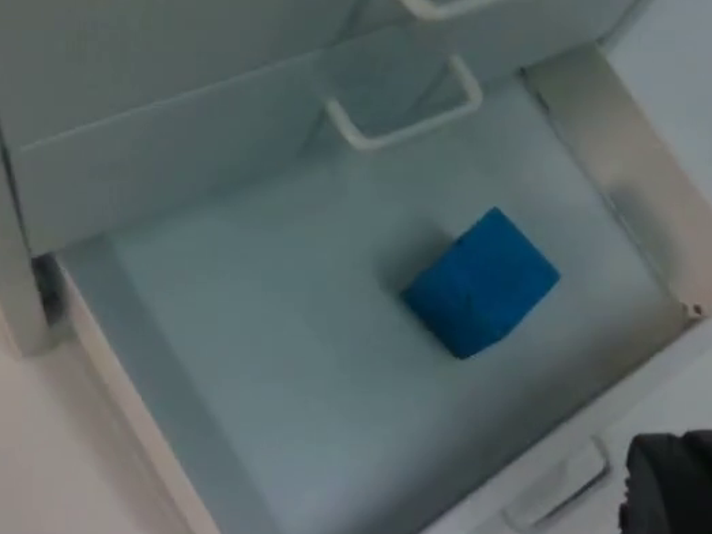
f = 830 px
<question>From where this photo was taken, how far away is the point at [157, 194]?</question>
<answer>Around 324 mm</answer>
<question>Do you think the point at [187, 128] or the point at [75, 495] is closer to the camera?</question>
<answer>The point at [187, 128]</answer>
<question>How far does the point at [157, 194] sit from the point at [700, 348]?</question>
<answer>Around 284 mm</answer>
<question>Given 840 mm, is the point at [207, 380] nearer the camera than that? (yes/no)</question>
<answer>Yes</answer>
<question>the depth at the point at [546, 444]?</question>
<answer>Around 397 mm</answer>
